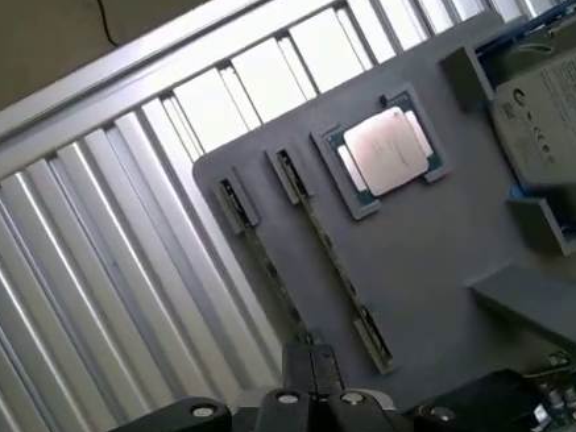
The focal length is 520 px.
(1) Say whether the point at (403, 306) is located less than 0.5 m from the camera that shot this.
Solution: yes
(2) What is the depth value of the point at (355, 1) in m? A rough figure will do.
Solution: 0.31 m or so.
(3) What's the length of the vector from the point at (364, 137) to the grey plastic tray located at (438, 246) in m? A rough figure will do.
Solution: Just about 0.08 m.
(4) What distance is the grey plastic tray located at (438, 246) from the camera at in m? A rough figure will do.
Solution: 0.32 m from the camera.
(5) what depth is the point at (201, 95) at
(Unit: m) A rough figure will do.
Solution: Roughly 0.31 m.
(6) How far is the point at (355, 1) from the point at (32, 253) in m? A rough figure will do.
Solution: Roughly 0.25 m in a straight line.
